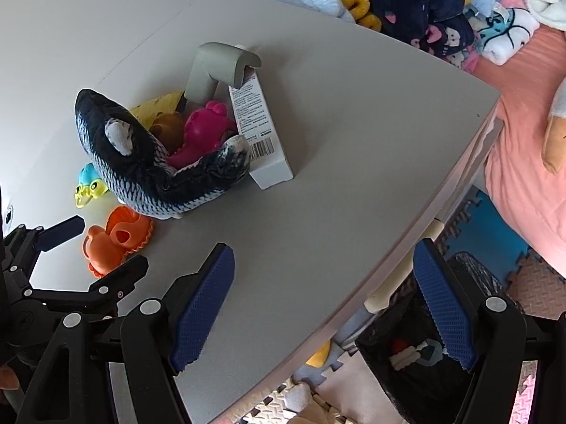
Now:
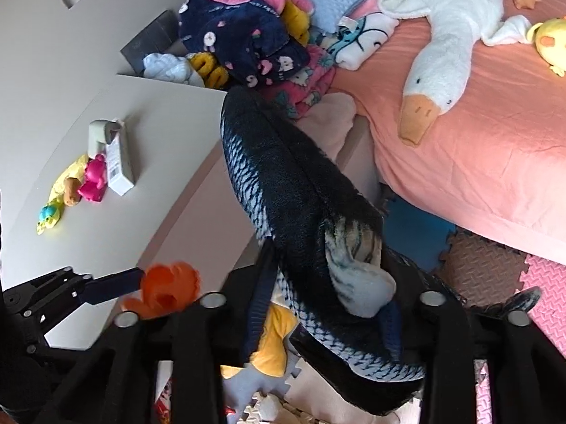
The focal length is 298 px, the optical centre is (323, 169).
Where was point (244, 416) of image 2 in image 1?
[267, 400]
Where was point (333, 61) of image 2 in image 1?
[482, 48]
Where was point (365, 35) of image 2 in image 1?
[515, 30]
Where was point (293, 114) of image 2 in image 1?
hidden
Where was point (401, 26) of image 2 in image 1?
[539, 31]
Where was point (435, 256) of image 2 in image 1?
[504, 274]
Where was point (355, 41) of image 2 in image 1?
[506, 34]
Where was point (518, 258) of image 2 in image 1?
out of view
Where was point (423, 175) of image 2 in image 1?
[531, 195]
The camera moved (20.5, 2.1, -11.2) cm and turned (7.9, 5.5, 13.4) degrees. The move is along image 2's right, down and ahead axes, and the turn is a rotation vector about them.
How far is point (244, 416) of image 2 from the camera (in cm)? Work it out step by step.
Match in image 1: (267, 400)
Lens distortion: too large to triangulate
Depth ≈ 70.5 cm
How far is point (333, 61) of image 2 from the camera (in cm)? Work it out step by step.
Match in image 1: (482, 48)
Lens distortion: too large to triangulate
Depth ≈ 72.6 cm
